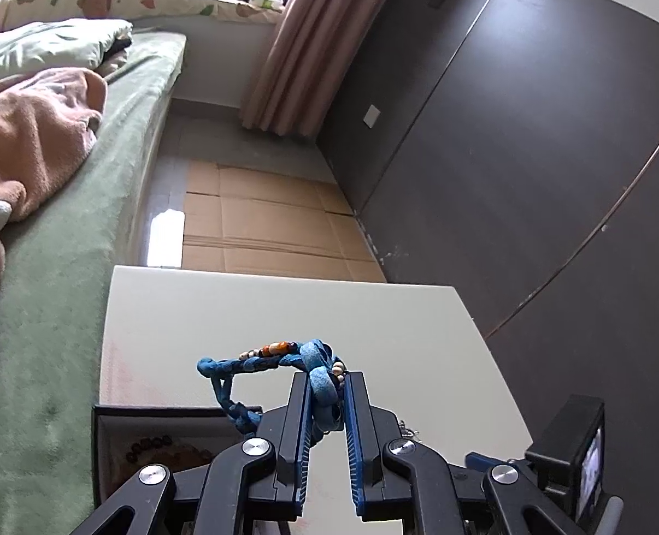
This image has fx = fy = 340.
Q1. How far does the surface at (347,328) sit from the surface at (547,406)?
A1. ~59.6 cm

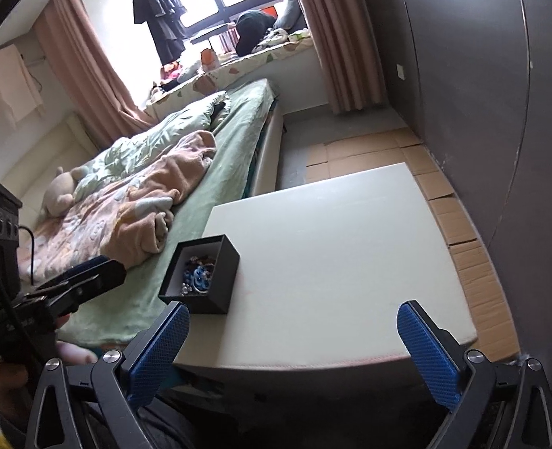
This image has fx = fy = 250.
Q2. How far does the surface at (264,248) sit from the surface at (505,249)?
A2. ~72.1 cm

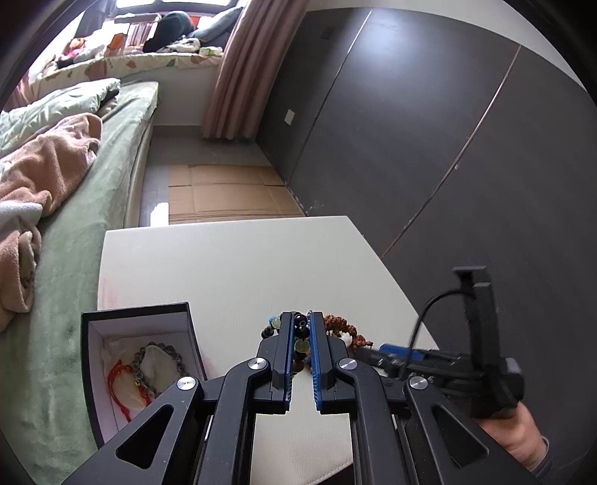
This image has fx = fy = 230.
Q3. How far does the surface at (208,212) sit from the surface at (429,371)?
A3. ~103.6 cm

